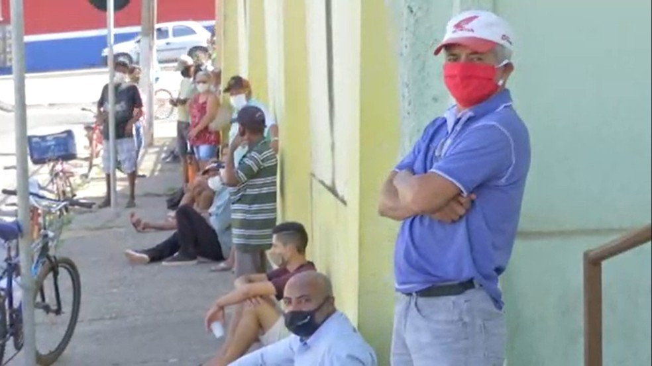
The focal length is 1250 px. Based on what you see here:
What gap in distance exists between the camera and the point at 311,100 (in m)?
7.88

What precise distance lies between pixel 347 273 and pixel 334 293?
2.05 ft

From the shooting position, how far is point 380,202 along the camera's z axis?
398 cm

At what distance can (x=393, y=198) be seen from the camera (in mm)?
3865

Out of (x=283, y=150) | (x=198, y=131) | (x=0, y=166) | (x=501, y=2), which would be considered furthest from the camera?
(x=0, y=166)

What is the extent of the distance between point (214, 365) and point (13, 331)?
1128 millimetres

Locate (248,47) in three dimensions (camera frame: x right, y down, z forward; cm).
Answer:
(-79, -139, 1288)

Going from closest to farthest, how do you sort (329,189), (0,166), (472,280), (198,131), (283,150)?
(472,280), (329,189), (283,150), (198,131), (0,166)

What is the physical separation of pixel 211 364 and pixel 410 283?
3180 millimetres

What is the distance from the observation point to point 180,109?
1652 cm

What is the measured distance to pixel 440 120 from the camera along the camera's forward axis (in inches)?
154

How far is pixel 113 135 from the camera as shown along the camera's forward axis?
1384cm

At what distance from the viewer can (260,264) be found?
8750mm

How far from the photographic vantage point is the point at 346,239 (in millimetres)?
6039

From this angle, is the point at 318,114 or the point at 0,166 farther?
the point at 0,166

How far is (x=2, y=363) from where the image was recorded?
6.84 m

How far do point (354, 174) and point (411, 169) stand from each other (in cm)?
173

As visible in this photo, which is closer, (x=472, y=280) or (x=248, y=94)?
(x=472, y=280)

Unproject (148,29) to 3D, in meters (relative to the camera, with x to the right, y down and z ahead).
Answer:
(-2.84, -2.46, 20.00)

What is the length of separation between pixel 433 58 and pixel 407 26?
17 cm

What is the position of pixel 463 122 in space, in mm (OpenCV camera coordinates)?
(410, -180, 3730)

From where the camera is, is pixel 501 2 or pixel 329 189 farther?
pixel 329 189

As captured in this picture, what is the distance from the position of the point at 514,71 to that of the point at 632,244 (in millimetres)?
1979
